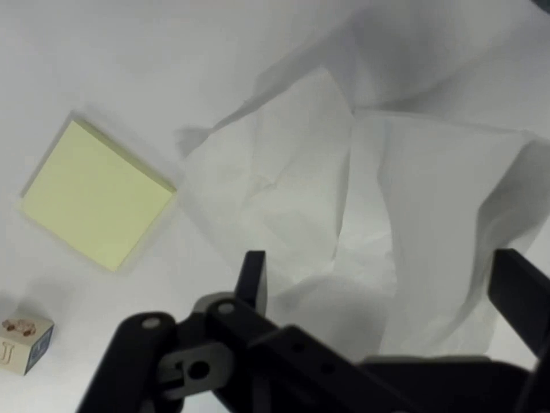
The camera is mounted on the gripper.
**Is the distance from the camera to point (136, 340) smaller than the distance from the camera to point (14, 306)? Reply YES or NO.**
YES

**Please tell me the depth of point (327, 75) as seen from the camera.**
10.6 in

**Depth of point (301, 232) from the viewer?**
12.0 in

**If I drew a straight line from point (130, 331) to point (389, 392), how long would it be?**
2.6 in

**please estimate depth for point (293, 210)**
11.8 in

